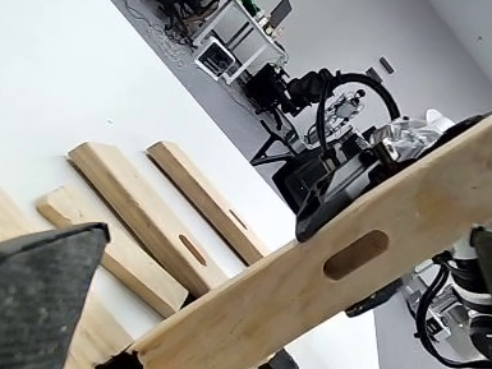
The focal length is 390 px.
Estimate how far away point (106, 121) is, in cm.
36.8
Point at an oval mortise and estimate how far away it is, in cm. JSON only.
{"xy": [372, 244], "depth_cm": 17.4}
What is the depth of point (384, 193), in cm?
16.3
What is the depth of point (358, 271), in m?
0.173
